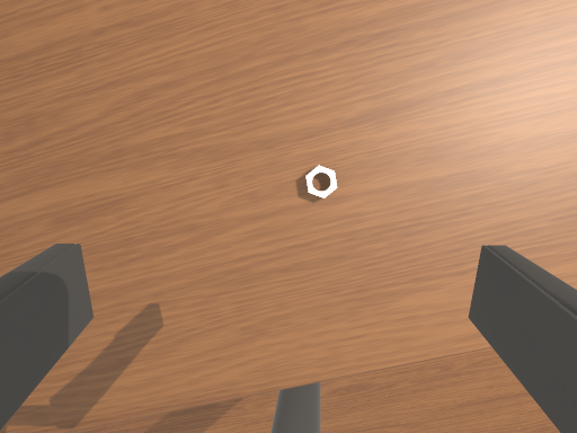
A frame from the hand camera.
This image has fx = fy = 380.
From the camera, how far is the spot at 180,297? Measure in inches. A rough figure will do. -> I'd estimate 14 inches.
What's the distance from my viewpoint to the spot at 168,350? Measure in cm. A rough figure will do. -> Somewhere near 37 centimetres.
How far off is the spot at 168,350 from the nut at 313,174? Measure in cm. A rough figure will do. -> approx 22 centimetres
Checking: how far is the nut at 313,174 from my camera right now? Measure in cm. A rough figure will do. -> That's 33 centimetres.
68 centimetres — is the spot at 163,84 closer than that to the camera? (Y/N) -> Y.
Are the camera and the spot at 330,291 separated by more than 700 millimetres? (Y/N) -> N.
